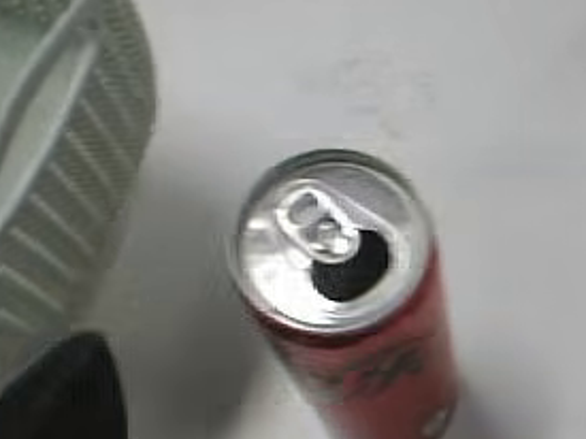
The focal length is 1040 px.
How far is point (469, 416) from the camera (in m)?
0.388
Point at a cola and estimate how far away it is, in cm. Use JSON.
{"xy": [352, 303], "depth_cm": 26.4}
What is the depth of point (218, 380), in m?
0.401
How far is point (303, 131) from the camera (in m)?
0.451
